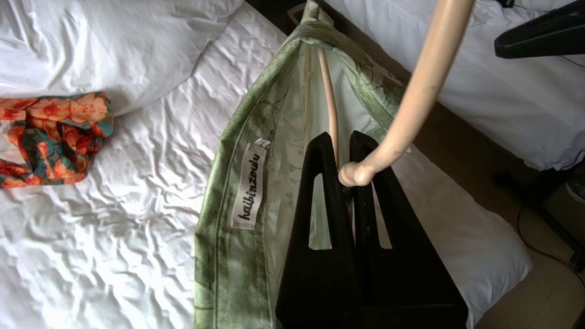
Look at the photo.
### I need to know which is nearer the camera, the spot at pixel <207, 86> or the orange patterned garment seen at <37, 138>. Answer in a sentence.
For the spot at pixel <207, 86> versus the orange patterned garment seen at <37, 138>, closer to the camera is the orange patterned garment seen at <37, 138>.

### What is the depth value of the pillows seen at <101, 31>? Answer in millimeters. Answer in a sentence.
The range from the camera to the pillows seen at <101, 31> is 913 mm.

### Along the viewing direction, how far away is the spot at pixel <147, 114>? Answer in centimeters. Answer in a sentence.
The spot at pixel <147, 114> has a depth from the camera of 104.0 cm.

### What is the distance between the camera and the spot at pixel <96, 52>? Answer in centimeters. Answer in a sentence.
The camera is separated from the spot at pixel <96, 52> by 92.5 cm.

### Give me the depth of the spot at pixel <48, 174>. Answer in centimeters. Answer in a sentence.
From the lens, the spot at pixel <48, 174> is about 91.4 cm away.

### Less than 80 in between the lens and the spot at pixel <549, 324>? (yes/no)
yes

